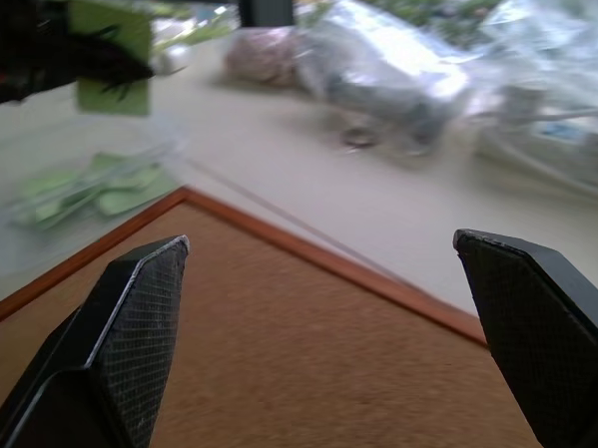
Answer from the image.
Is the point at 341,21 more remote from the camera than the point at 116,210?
yep

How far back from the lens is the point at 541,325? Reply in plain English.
Depth: 6.9 cm.

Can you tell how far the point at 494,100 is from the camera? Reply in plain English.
Depth: 35.4 cm.

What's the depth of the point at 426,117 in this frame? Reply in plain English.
About 39.2 cm from the camera.

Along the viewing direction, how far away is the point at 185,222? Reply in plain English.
The depth is 34.5 cm.

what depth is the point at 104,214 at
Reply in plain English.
It's 34.9 cm away.

